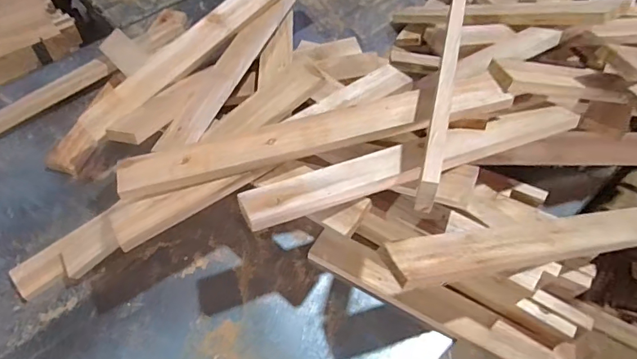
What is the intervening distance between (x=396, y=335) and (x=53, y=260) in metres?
0.575

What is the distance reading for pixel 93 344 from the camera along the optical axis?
2.121 feet

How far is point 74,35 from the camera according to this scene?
45.86 inches

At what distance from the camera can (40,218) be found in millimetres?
780

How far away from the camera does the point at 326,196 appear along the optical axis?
56.0 cm

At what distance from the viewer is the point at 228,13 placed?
0.828 meters

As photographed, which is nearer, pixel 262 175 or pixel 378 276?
pixel 262 175

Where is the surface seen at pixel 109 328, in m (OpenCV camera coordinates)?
(-0.324, 0.232, 0.659)

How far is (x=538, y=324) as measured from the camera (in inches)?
25.80

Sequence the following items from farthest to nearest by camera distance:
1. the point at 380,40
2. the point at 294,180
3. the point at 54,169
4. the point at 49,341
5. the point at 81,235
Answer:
the point at 380,40
the point at 54,169
the point at 81,235
the point at 49,341
the point at 294,180

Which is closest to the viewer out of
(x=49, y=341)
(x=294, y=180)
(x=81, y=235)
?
(x=294, y=180)

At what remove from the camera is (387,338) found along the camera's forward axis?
2.250 feet

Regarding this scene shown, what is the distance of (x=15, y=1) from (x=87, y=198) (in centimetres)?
68.6

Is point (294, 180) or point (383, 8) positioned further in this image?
point (383, 8)

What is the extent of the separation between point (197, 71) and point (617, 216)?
0.750 m

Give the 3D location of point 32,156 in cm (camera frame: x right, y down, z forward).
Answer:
(-56.7, -4.5, 83.9)

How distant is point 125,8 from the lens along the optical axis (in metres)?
1.136

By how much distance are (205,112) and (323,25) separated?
1.745ft

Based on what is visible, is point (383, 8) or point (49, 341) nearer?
point (49, 341)

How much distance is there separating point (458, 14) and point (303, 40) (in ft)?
1.490

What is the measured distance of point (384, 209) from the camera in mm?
678

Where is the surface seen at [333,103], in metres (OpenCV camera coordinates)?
(0.022, -0.119, 0.704)

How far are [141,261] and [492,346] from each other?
576 mm
